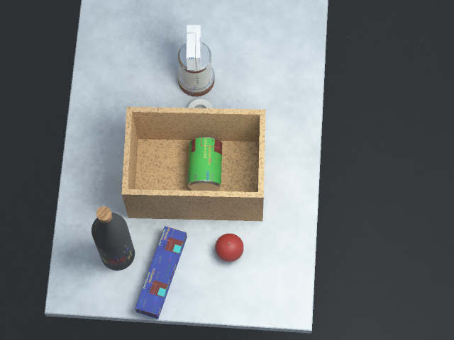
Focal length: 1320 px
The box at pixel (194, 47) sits 284 centimetres from the camera.
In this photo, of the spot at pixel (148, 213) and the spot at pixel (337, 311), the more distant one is the spot at pixel (337, 311).
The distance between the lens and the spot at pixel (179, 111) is 284 centimetres.
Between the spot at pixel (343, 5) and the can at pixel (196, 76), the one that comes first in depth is the can at pixel (196, 76).
